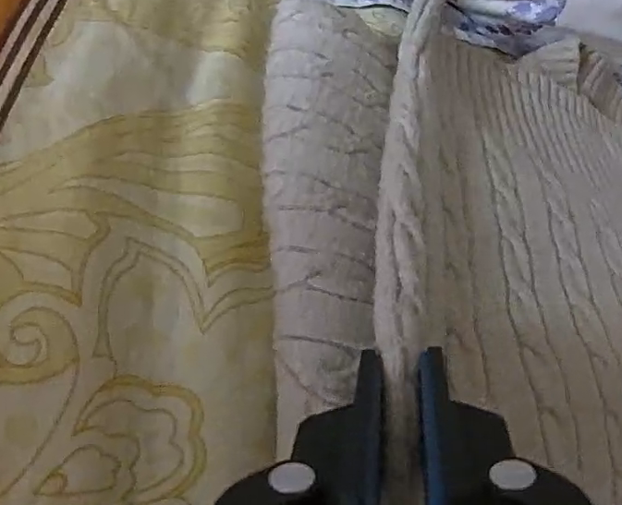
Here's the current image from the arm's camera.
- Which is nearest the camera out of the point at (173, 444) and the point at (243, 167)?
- The point at (173, 444)
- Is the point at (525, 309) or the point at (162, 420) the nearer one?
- The point at (162, 420)
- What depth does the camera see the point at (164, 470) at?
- ~12.5 centimeters
